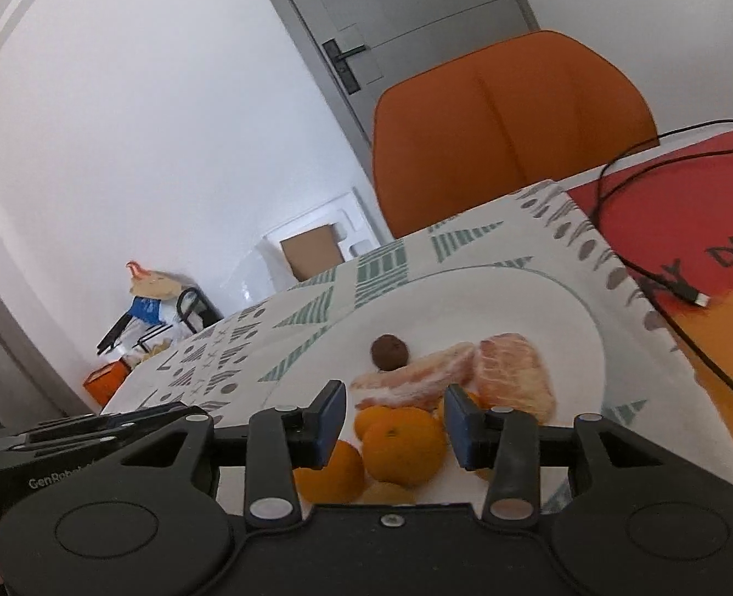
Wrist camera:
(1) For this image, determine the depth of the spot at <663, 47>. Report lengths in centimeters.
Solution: 60.9 centimeters or so.
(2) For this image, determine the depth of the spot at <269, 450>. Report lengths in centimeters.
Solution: 7.6 centimeters or so.
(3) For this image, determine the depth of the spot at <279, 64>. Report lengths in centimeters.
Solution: 140.0 centimeters or so.
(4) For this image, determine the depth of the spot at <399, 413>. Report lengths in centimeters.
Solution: 19.6 centimeters or so.
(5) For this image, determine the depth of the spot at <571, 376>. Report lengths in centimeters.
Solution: 17.4 centimeters or so.
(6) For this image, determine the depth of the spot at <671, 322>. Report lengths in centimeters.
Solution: 19.0 centimeters or so.
